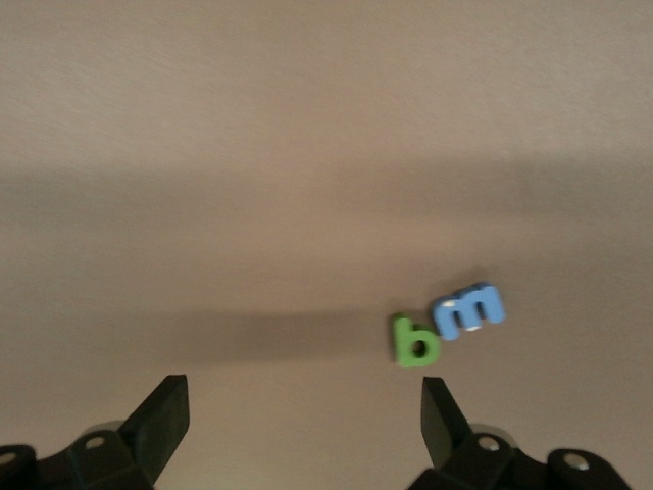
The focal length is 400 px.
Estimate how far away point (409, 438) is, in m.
0.255
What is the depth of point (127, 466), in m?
0.089
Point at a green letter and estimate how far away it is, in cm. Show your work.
Pixel: (415, 342)
Edges: (395, 341), (437, 337)
Size in the image = sqrt((437 - 395)^2 + (341 - 337)^2) = 42 px
Actual size: about 2.4 cm
Distance from the camera = focal length * actual size / size in the image = 400 * 2.4 / 42 = 22.9 cm
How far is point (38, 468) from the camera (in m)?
0.100
